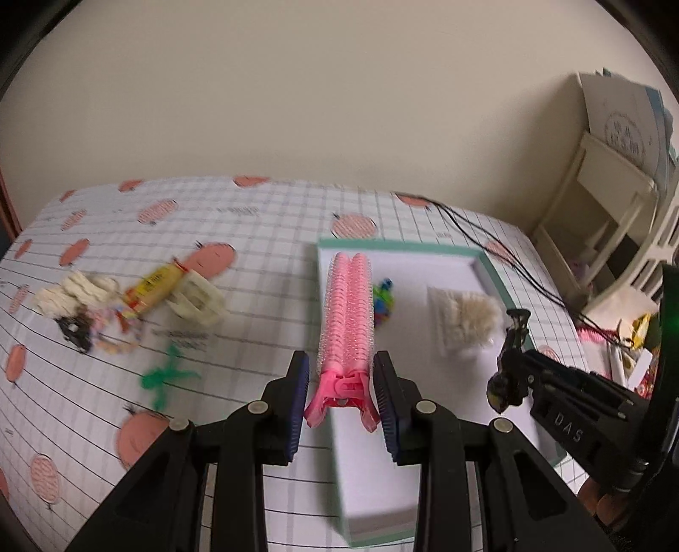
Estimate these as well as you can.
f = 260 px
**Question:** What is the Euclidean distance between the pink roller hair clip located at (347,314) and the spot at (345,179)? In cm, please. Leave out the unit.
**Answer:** 40.1

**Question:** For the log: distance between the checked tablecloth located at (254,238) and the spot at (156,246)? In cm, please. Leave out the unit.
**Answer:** 14.4

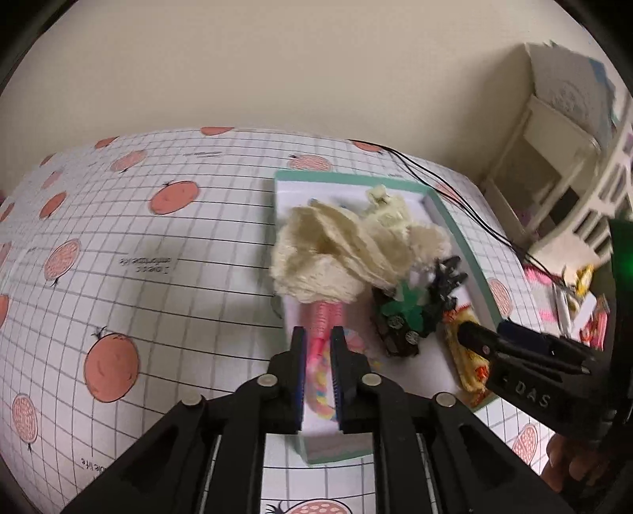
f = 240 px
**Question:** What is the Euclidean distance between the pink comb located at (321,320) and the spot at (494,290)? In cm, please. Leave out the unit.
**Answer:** 26.1

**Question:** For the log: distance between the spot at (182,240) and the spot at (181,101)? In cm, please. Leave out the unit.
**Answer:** 36.7

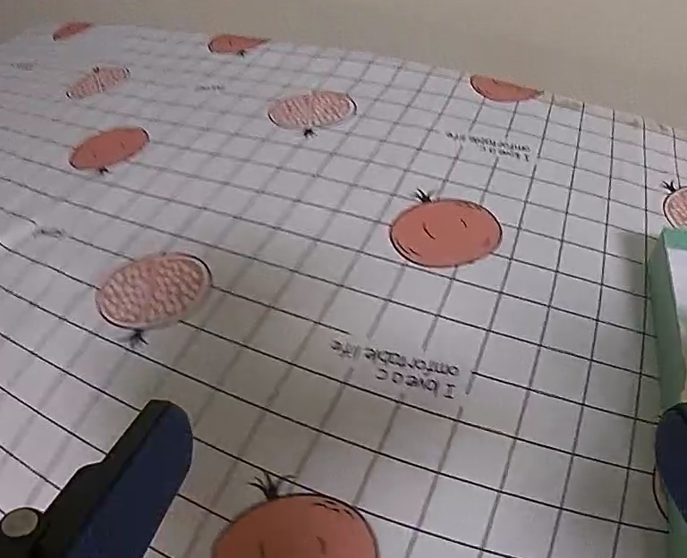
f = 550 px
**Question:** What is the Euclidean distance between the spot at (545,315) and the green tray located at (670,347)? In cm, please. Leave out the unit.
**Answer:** 7.4

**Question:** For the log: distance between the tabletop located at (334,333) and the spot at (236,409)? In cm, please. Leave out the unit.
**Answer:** 6.7

